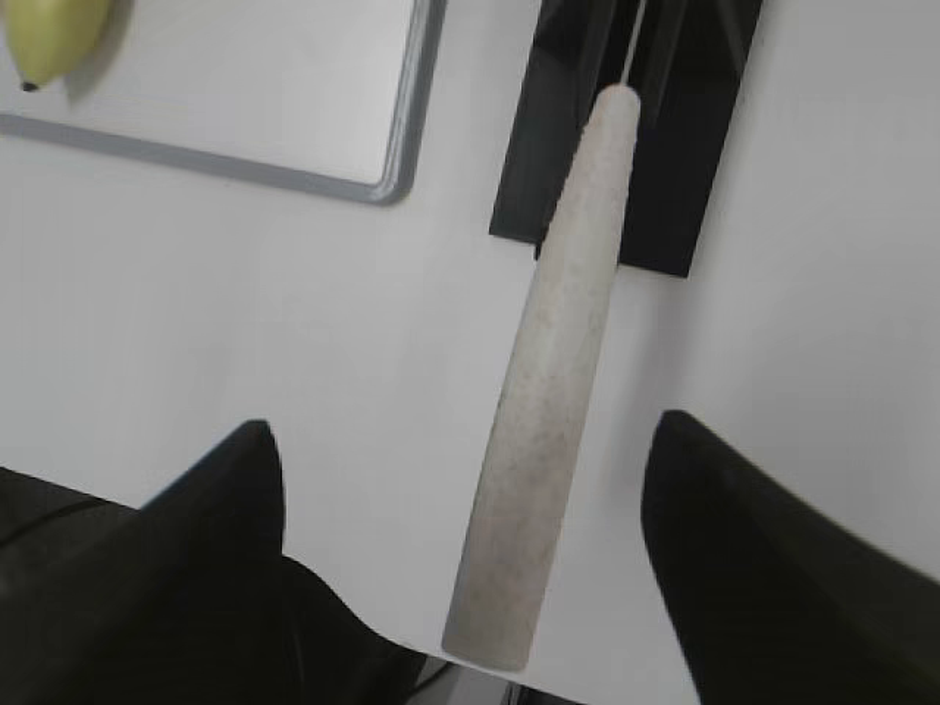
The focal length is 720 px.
Please say if the cutting board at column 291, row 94 is on the left or right of the tool.
[A] left
[B] right
Answer:
[A]
End effector frame, image vertical: up or down toward the cutting board?
[A] down
[B] up
Answer:
[B]
Robot, how far forward along the gripper's pointing direction is the cutting board from your fingertips?
[A] 4.6 inches
[B] 8.3 inches
Answer:
[B]
